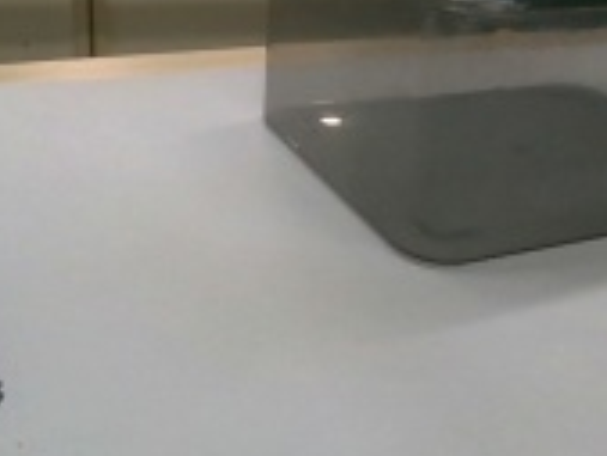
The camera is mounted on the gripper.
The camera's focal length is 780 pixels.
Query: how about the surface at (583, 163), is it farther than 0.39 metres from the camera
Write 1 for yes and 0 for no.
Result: 0
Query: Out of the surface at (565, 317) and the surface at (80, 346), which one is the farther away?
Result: surface at (565, 317)
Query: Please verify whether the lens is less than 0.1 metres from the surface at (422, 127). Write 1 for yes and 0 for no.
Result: 0
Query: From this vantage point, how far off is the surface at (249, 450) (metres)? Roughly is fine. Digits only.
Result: 0.21
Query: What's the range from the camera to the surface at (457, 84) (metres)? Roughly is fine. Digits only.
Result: 0.26
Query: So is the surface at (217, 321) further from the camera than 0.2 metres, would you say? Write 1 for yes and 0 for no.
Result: 1
